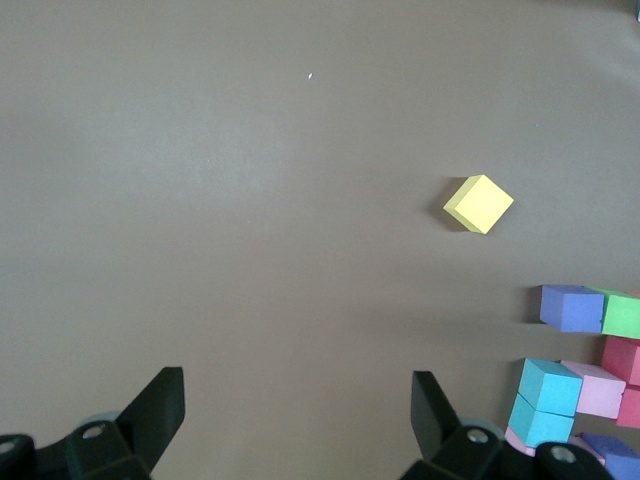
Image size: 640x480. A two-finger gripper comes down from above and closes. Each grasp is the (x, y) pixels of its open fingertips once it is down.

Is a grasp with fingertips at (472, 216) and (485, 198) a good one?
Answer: No

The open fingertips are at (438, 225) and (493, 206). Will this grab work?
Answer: No

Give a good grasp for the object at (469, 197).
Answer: [[460, 230], [498, 183]]

